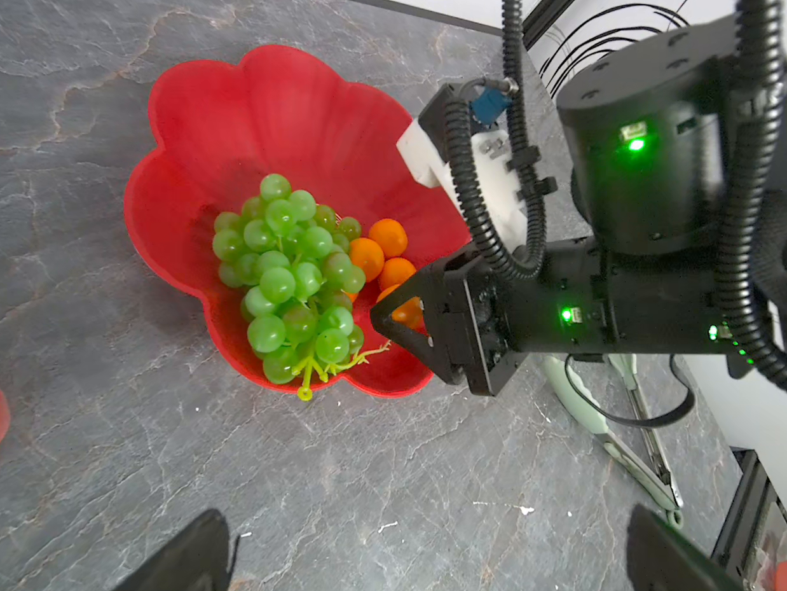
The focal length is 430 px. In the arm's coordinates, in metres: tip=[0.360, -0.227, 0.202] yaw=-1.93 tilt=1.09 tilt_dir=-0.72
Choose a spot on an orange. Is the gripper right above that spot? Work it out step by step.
Orange: at (364, 250)
Spot straight below the gripper: (225, 537)
Offset right in the picture ~ 0.053 m
Offset up in the picture ~ 0.177 m
Picture right, in the arm's axes = (cos(yaw), sin(yaw)) = (cos(-1.93), sin(-1.93)) = (-0.352, -0.936)
Picture up, in the arm's axes = (-sin(yaw), cos(yaw)) = (0.936, -0.352)
Move = offset right * picture right + offset up * picture up = 0.053 * (-0.352, -0.936) + 0.177 * (0.936, -0.352) = (0.147, -0.112) m
Target = tip + move = (0.360, -0.227) + (0.147, -0.112) = (0.507, -0.339) m
Length of the move = sqrt(0.147**2 + (-0.112)**2) = 0.185 m
Lined up (within 0.02 m)? 0.185 >= 0.02, so no
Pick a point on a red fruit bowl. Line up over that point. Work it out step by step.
Red fruit bowl: at (258, 117)
Spot straight below the gripper: (225, 537)
Offset right in the picture ~ -0.038 m (measured parallel to the ground, though from here the point appears right of the landing spot)
Offset up in the picture ~ 0.256 m
Picture right, in the arm's axes = (cos(yaw), sin(yaw)) = (cos(-1.93), sin(-1.93)) = (-0.352, -0.936)
Picture up, in the arm's axes = (-sin(yaw), cos(yaw)) = (0.936, -0.352)
Move = offset right * picture right + offset up * picture up = -0.038 * (-0.352, -0.936) + 0.256 * (0.936, -0.352) = (0.253, -0.055) m
Target = tip + move = (0.360, -0.227) + (0.253, -0.055) = (0.613, -0.282) m
Length of the move = sqrt(0.253**2 + (-0.055)**2) = 0.259 m
Lined up before moving (within 0.02 m)? 0.259 >= 0.02, so no
